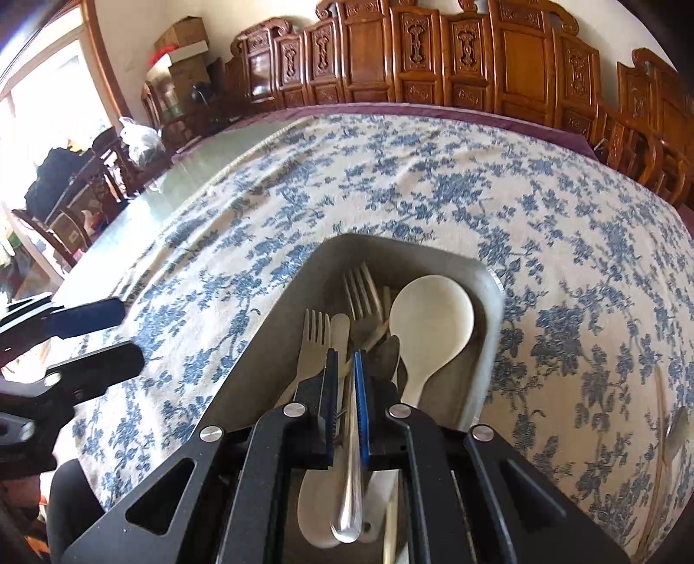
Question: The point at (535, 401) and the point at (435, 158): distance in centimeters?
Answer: 33.2

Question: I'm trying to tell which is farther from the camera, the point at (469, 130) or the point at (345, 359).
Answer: point at (469, 130)

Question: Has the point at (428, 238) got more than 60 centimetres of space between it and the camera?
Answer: no

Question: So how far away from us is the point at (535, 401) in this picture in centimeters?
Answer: 13.4

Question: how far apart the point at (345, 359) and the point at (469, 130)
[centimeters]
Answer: 48.1

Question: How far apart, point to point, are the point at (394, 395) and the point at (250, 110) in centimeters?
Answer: 188.5

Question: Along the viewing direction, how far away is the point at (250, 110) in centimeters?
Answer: 137.2

